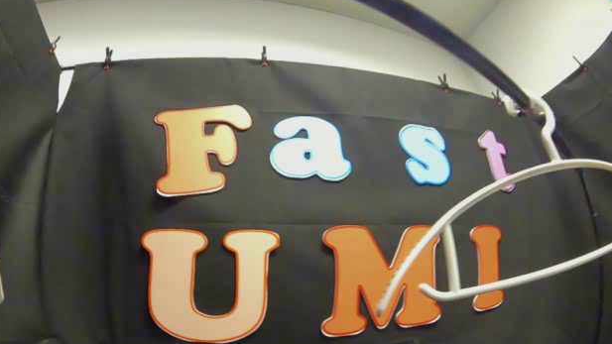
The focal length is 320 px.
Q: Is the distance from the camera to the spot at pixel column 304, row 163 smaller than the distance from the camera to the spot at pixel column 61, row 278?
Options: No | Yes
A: No
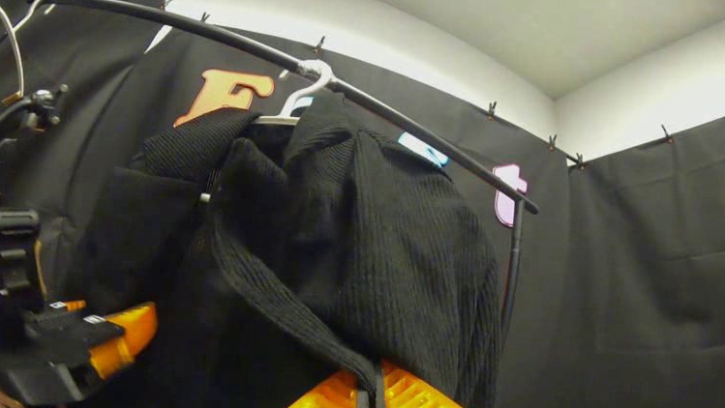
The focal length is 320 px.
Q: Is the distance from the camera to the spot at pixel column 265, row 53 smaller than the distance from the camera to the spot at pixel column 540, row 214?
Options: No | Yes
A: Yes
